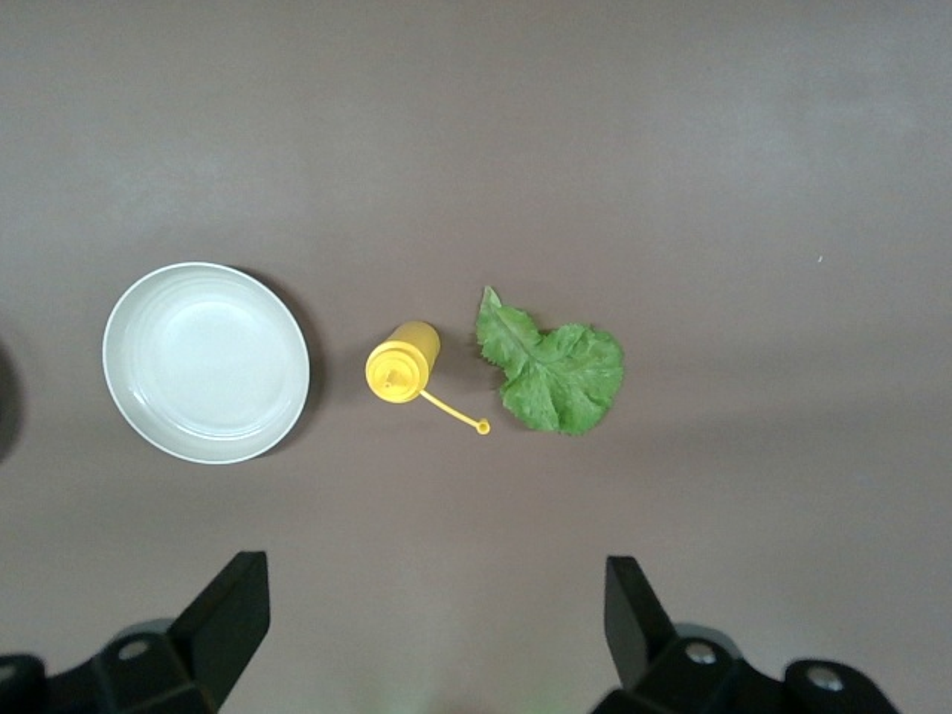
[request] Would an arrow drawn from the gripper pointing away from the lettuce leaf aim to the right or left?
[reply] left
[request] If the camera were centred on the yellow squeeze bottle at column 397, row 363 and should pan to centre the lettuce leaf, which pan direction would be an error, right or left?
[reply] left
